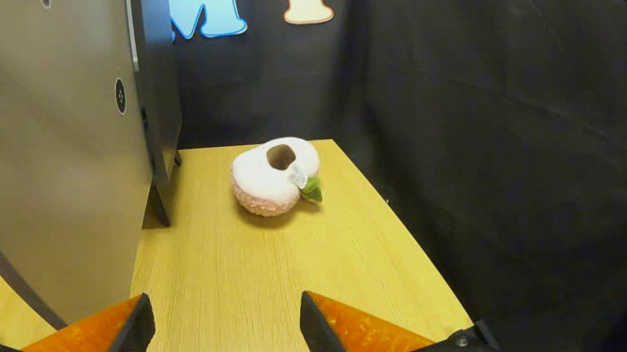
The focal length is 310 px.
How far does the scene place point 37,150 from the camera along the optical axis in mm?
112

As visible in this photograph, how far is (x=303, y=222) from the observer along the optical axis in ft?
1.86

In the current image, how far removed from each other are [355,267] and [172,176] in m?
0.46

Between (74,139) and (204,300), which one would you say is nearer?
(74,139)

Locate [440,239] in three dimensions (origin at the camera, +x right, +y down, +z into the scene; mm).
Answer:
(399, 214, 849)

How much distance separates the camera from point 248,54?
787 millimetres

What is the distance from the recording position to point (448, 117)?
2.477 feet

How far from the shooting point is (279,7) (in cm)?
77.2

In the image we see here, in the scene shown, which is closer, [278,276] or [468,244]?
[278,276]

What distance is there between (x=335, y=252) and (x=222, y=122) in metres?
0.55

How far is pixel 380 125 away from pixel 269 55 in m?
0.43

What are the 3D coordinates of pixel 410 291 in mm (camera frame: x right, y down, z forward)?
(173, 210, 447)

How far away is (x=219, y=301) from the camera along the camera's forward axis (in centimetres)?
39.2

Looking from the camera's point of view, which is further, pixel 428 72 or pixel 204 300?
pixel 428 72

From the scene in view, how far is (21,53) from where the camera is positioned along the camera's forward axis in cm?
8.5

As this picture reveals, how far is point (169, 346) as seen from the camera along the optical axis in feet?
1.02

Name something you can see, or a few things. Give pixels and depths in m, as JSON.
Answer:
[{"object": "table", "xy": [231, 288], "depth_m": 0.416}]

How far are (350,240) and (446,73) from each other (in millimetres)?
556
